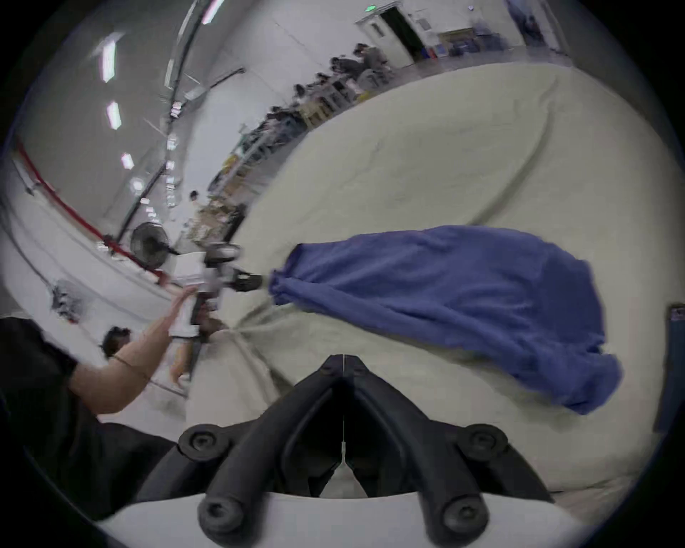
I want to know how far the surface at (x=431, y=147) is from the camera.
About 15.3 inches.
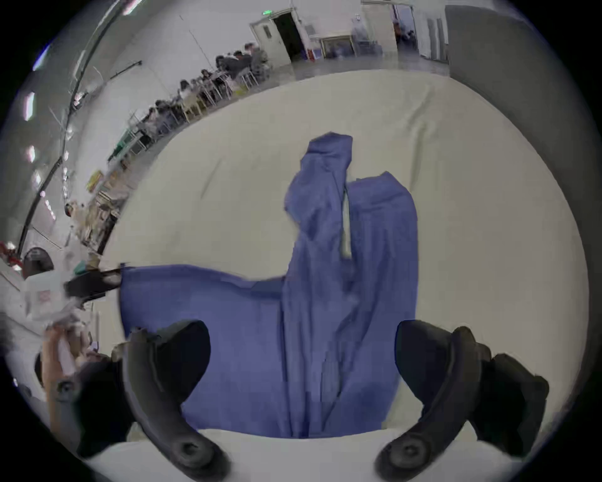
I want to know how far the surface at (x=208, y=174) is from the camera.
About 17.6 inches.
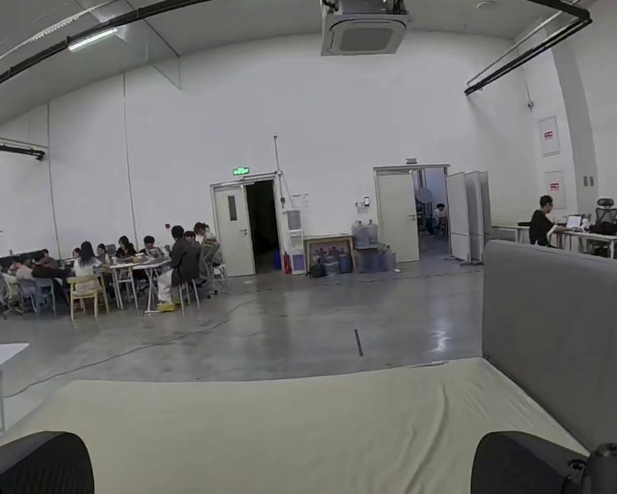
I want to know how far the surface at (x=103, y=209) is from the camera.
About 281.2 inches.
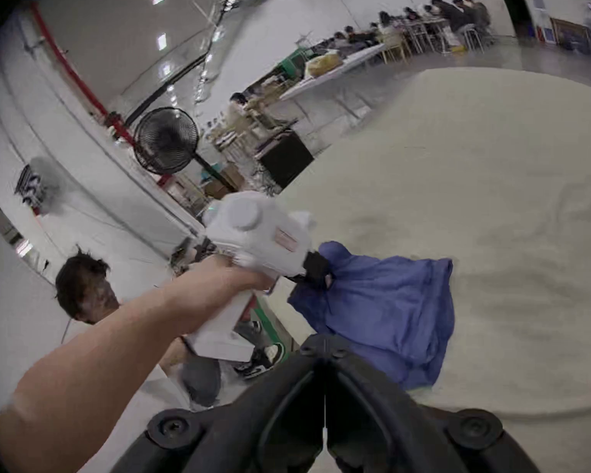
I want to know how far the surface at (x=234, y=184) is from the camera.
About 107.1 inches.
